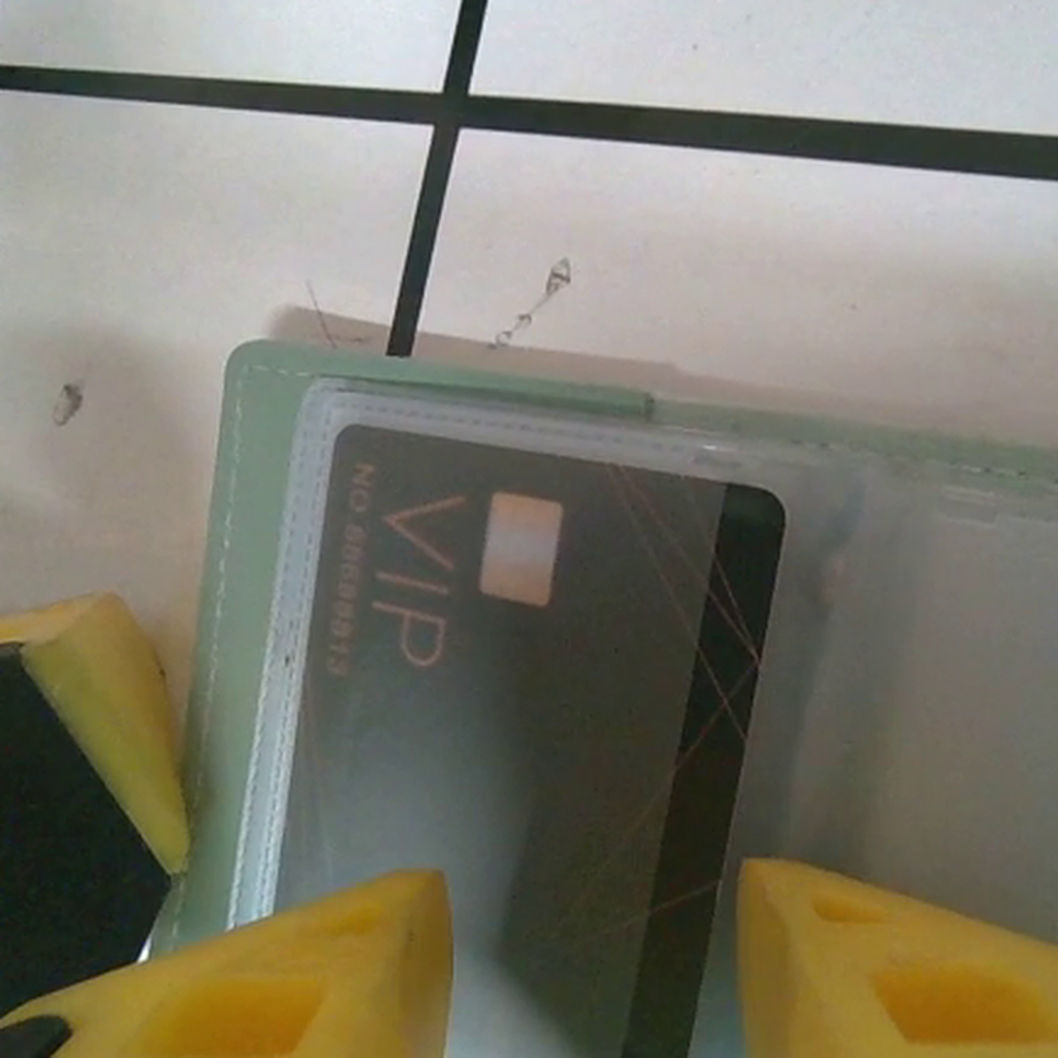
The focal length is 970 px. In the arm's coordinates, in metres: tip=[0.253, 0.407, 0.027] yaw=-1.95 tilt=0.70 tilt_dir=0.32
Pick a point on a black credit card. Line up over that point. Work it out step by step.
Black credit card: pixel (522, 698)
Where the gripper would land: (621, 897)
Gap right in the image ≈ -0.010 m
Gap up in the image ≈ 0.021 m
Image right, in the arm's axes = (cos(yaw), sin(yaw)) = (cos(-1.95), sin(-1.95)) = (-0.370, -0.929)
Image up, in the arm's axes = (-sin(yaw), cos(yaw)) = (0.929, -0.370)
Move = gap right × image right + gap up × image up = -0.010 × (-0.370, -0.929) + 0.021 × (0.929, -0.370) = (0.023, 0.002) m
Target = tip + move = (0.253, 0.407) + (0.023, 0.002) = (0.276, 0.409) m
Length of the move = √(0.023² + 0.002²) = 0.023 m
Lined up already (within 0.02 m)? 0.023 ≥ 0.02, so no
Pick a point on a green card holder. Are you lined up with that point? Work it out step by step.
Green card holder: pixel (249, 574)
Where the gripper would land: (621, 897)
Gap right in the image ≈ -0.052 m
Gap up in the image ≈ 0.035 m
Image right, in the arm's axes = (cos(yaw), sin(yaw)) = (cos(-1.95), sin(-1.95)) = (-0.370, -0.929)
Image up, in the arm's axes = (-sin(yaw), cos(yaw)) = (0.929, -0.370)
Move = gap right × image right + gap up × image up = -0.052 × (-0.370, -0.929) + 0.035 × (0.929, -0.370) = (0.052, 0.035) m
Target = tip + move = (0.253, 0.407) + (0.052, 0.035) = (0.305, 0.442) m
Length of the move = √(0.052² + 0.035²) = 0.063 m
Lined up (within 0.02 m)? 0.063 ≥ 0.02, so no
